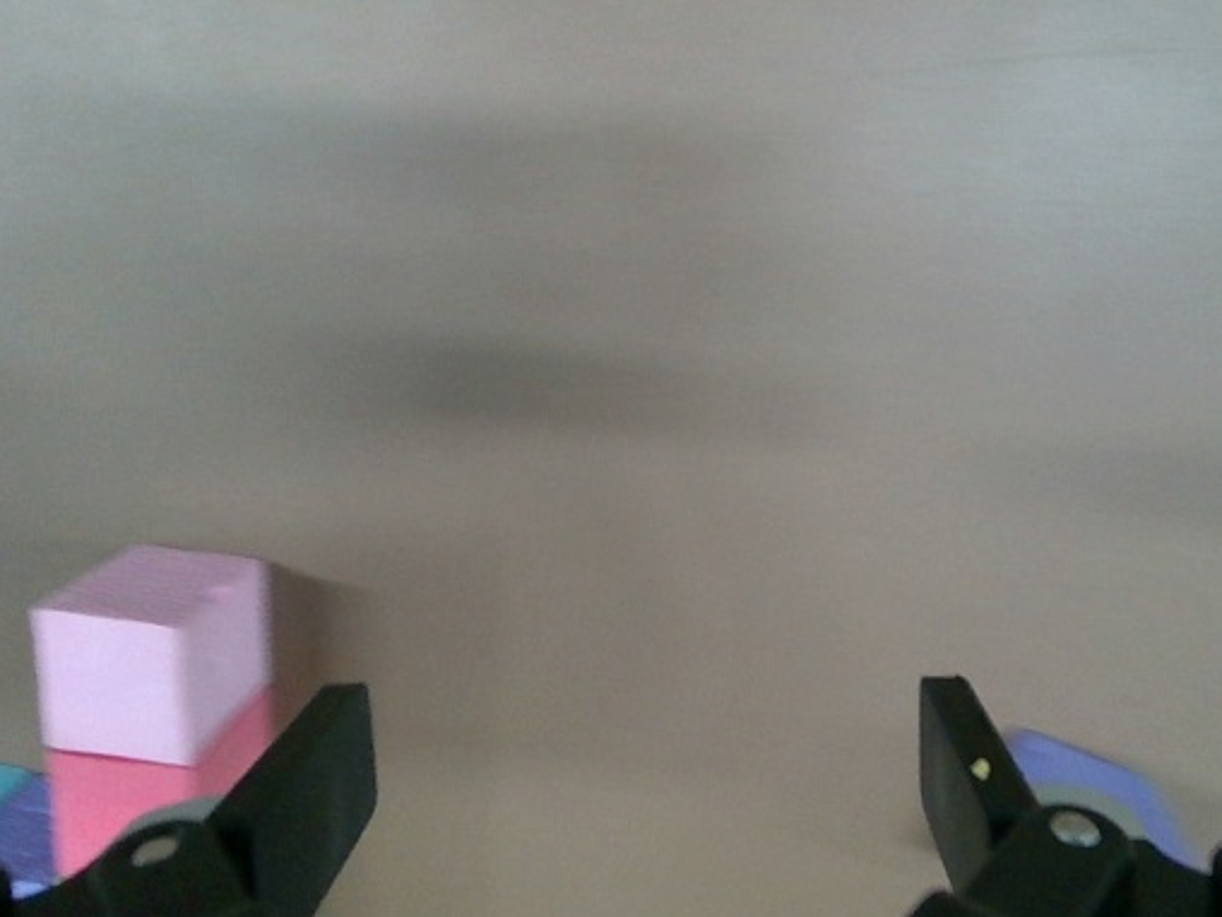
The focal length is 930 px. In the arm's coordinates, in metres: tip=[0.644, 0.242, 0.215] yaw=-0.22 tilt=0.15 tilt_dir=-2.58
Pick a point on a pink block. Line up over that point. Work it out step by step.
Pink block: at (152, 643)
Spot straight below the gripper: (734, 383)
Gap right in the image: about -0.221 m
Gap up in the image: about -0.090 m
Image right, in the arm's axes = (cos(yaw), sin(yaw)) = (cos(-0.22), sin(-0.22)) = (0.976, -0.218)
Image up, in the arm's axes = (-sin(yaw), cos(yaw)) = (0.218, 0.976)
Move = gap right * image right + gap up * image up = -0.221 * (0.976, -0.218) + (-0.090) * (0.218, 0.976) = (-0.235, -0.040) m
New position = tip + move = (0.644, 0.242) + (-0.235, -0.040) = (0.409, 0.202) m
Length of the move = sqrt((-0.235)^2 + (-0.040)^2) = 0.238 m
Lined up to begin with (within 0.02 m)? 0.238 >= 0.02, so no
